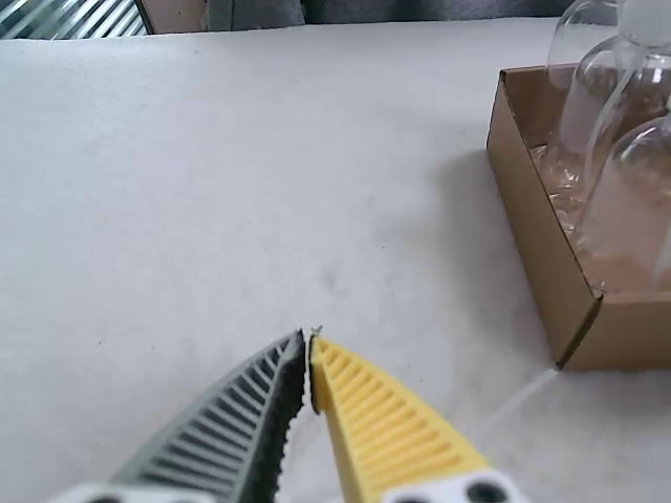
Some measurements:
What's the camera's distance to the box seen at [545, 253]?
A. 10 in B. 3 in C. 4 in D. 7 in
A
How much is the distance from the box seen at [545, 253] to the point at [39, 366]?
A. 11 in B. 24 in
A
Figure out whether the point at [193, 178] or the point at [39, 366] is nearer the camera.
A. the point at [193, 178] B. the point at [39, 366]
B
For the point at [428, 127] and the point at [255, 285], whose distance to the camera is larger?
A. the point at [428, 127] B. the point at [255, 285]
A
